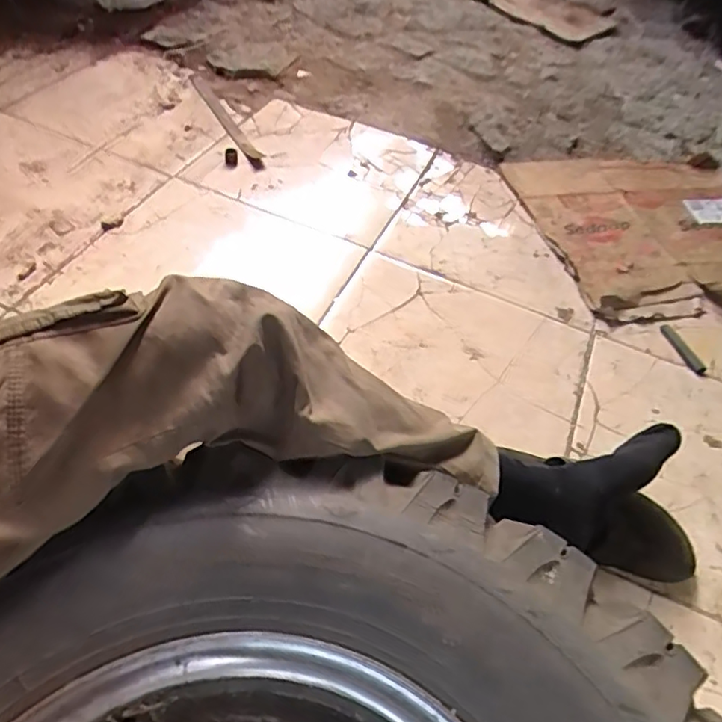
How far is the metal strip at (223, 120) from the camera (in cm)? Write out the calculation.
Endpoints: (192, 76), (261, 165)
Actual size: about 21.8 cm
Apparent size = sqrt((261 - 192)^2 + (165 - 76)^2) = 113 px
Focal length: about 590 px
Distance = focal length * actual size / apparent size = 590 * 21.8 / 113 = 113.8 cm
